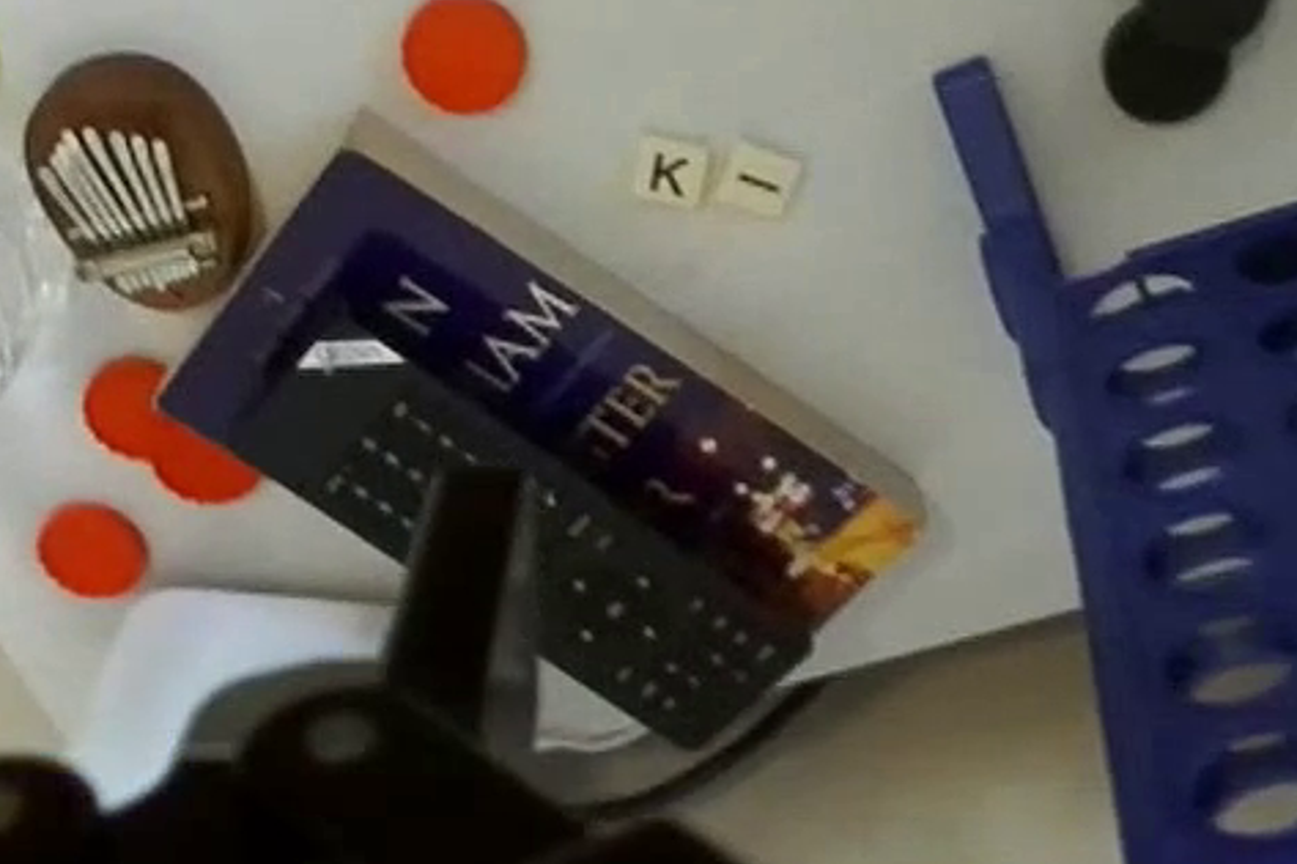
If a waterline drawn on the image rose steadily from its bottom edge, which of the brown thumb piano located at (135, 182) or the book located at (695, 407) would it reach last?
the brown thumb piano
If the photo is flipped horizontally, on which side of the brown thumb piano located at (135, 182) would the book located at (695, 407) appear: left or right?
left
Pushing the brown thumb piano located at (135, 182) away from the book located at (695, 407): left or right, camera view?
left
